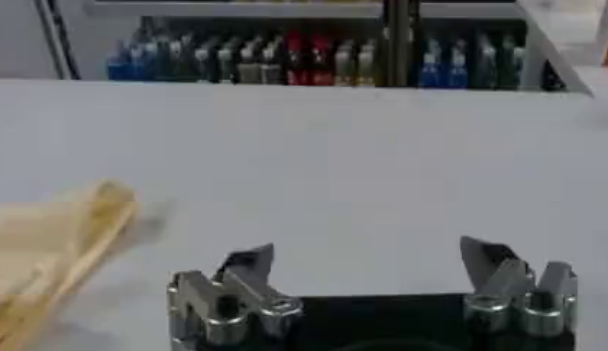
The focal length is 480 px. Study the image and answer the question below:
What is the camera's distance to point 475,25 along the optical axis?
1407 millimetres

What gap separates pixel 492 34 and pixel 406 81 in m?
0.343

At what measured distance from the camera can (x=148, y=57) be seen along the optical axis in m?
1.507

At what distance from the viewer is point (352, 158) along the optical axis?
18.58 inches

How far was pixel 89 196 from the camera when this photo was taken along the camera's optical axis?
423mm

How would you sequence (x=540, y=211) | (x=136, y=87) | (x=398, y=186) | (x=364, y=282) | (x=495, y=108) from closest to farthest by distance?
(x=364, y=282)
(x=540, y=211)
(x=398, y=186)
(x=495, y=108)
(x=136, y=87)

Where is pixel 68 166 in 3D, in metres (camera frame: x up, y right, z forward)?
(0.010, -0.232, 0.502)

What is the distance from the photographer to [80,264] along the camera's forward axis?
374 millimetres

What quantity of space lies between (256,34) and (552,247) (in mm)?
1385

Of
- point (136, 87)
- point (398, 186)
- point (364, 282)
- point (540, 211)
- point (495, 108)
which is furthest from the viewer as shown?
point (136, 87)

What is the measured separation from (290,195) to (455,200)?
14.4 cm

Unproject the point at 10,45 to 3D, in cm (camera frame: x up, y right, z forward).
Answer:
(60.7, -136.0, 235.8)

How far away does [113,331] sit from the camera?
31.8 centimetres

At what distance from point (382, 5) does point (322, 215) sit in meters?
1.009

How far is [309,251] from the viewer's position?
36.4cm

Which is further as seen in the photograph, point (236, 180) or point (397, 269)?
point (236, 180)

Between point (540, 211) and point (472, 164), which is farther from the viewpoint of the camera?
point (472, 164)

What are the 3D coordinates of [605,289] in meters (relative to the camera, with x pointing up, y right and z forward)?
(-0.077, 0.203, 0.305)

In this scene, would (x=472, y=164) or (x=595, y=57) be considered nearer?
(x=472, y=164)

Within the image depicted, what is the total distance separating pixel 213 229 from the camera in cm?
39.6

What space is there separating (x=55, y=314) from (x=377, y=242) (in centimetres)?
22.3

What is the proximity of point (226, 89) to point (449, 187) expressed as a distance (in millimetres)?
344

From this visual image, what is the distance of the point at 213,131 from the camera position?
0.542 meters
